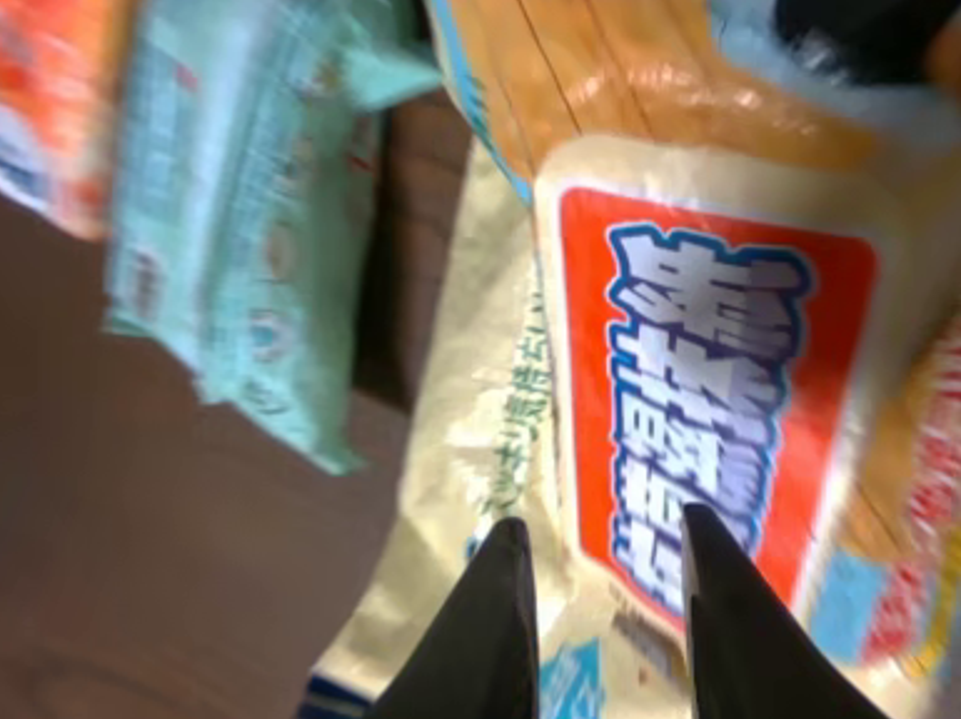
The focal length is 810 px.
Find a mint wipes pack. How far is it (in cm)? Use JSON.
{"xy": [278, 58], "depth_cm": 15.0}
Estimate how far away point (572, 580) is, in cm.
16.0
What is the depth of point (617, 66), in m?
0.103
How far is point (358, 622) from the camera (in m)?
0.184
